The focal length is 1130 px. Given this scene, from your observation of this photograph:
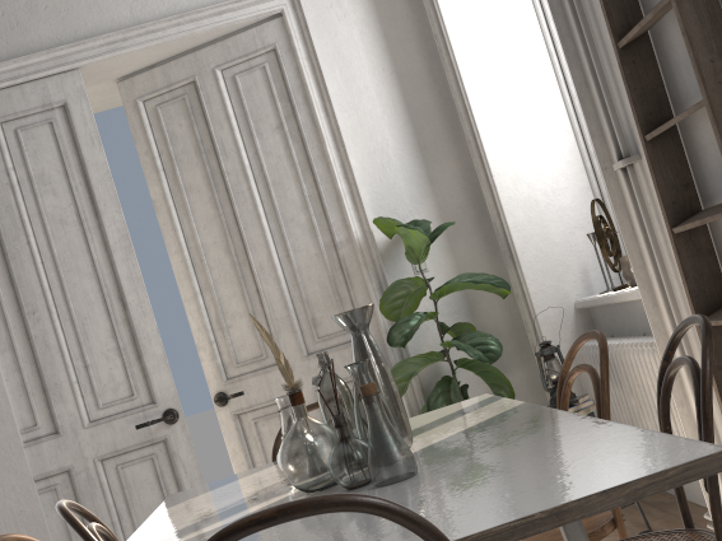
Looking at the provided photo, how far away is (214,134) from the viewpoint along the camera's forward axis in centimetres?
606

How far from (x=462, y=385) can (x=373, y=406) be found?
10.7ft

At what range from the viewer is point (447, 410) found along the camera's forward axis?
142 inches

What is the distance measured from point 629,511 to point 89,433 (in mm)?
2665

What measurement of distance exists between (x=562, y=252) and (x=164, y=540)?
10.9 feet

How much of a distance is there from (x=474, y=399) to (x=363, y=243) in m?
2.20

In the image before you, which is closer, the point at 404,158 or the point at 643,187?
the point at 643,187

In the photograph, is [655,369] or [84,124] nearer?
[655,369]

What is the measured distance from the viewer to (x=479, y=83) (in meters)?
5.55

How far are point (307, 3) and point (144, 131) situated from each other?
114 centimetres

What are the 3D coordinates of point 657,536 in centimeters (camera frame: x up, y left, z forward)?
(-62, -69, 258)

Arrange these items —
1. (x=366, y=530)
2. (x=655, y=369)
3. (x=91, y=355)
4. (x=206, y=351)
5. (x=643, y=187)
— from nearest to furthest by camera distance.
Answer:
(x=366, y=530)
(x=643, y=187)
(x=655, y=369)
(x=91, y=355)
(x=206, y=351)

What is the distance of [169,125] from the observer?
6.17m

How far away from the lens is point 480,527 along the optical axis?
161cm

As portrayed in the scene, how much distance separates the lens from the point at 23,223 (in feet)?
18.9

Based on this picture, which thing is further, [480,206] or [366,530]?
[480,206]

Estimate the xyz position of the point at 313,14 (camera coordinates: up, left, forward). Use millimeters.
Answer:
(1331, 243, 5902)

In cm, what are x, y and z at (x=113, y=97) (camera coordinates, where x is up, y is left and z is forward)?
(100, 142, 660)

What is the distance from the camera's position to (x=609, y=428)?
2.16 m

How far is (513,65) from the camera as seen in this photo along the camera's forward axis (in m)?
5.56

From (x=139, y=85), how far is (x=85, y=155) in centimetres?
60

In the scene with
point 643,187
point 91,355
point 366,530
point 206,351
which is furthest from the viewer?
point 206,351

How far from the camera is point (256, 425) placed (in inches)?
240
